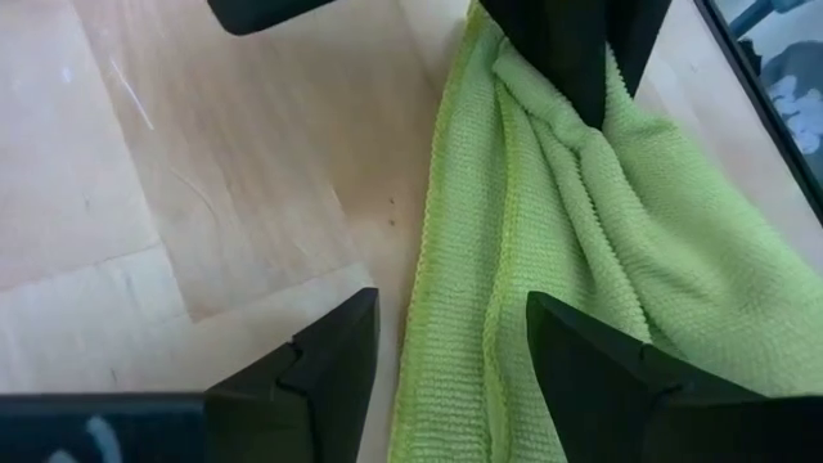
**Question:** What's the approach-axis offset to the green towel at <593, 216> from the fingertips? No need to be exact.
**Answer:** around 0.03 m

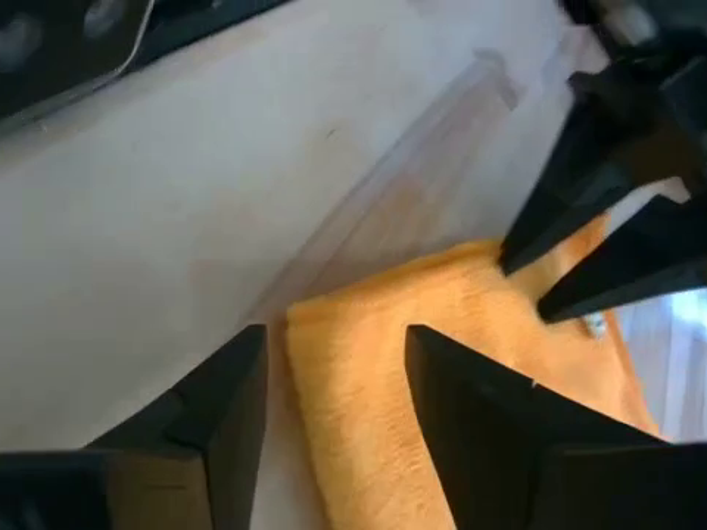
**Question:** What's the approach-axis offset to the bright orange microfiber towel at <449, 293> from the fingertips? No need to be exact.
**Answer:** around 0.06 m

